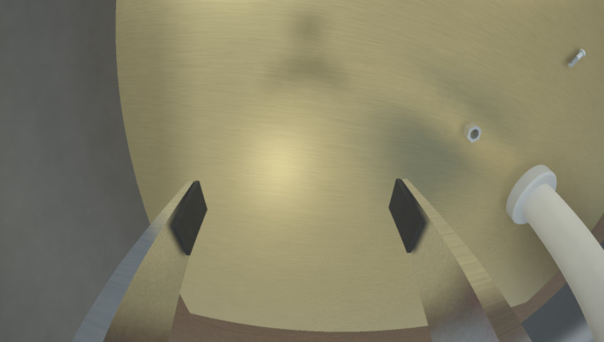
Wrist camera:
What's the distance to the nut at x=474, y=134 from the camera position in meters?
0.200
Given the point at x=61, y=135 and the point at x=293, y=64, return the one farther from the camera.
point at x=61, y=135
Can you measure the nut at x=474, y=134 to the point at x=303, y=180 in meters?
0.178
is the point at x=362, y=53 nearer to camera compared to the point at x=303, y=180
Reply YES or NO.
YES.
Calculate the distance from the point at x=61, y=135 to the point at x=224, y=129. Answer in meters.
0.284
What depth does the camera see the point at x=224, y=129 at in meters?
0.209
